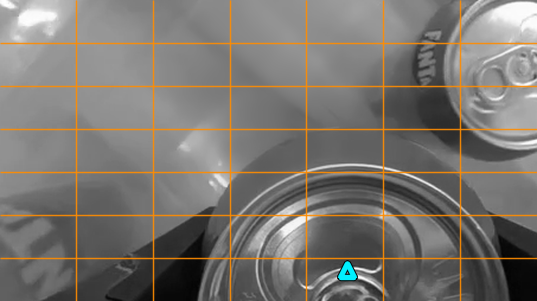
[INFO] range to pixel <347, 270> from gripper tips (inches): 1.4
